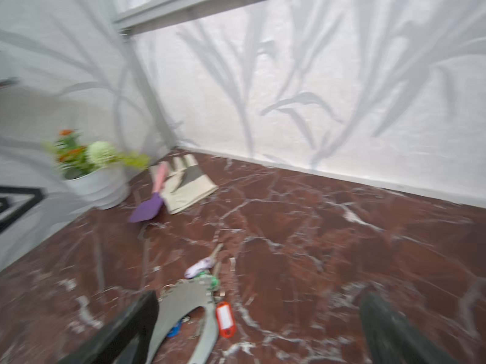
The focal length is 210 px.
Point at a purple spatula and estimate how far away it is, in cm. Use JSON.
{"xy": [146, 210], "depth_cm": 52.7}
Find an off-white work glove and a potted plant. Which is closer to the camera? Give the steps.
Off-white work glove: at (189, 185), depth ≈ 59.0 cm
Potted plant: at (90, 164), depth ≈ 52.2 cm
Comparison: 52.2 < 59.0
Closer: potted plant
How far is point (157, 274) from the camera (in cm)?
39.6
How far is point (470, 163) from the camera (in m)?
0.38
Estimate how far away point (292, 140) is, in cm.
56.2
